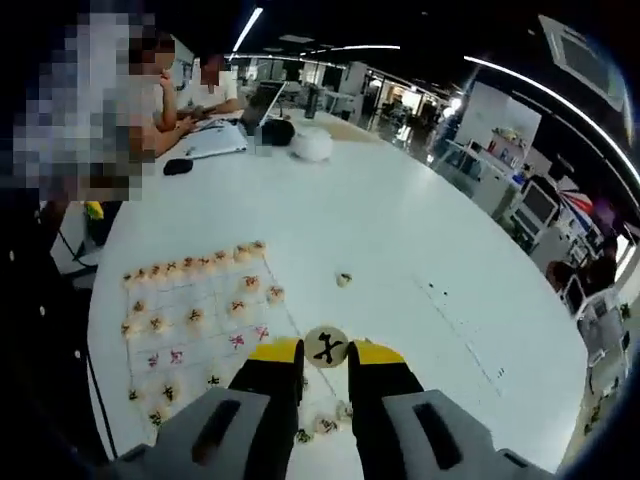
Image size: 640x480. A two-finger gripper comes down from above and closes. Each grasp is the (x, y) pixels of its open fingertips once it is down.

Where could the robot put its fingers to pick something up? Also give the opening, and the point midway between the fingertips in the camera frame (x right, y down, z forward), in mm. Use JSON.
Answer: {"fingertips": [[236, 287], [266, 283]], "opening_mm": 45, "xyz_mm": [-104, 63, 281]}

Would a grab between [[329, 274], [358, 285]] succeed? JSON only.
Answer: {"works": true}

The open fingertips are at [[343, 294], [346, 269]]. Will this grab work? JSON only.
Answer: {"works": true}

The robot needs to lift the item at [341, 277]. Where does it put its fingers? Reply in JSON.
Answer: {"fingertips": [[338, 293], [349, 270]]}

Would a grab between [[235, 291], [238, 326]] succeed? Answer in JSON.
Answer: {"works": true}

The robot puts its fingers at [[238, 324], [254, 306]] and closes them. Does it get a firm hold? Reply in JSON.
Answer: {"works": false, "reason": "slips"}

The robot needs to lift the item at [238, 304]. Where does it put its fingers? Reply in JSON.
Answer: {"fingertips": [[228, 300], [248, 317]]}

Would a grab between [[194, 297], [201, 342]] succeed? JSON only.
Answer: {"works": true}

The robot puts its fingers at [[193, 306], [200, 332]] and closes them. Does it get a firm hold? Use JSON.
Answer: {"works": true}

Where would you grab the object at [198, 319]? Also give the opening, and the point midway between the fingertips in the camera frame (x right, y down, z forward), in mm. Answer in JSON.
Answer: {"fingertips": [[193, 306], [201, 332]], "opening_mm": 41, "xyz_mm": [-166, 100, 223]}

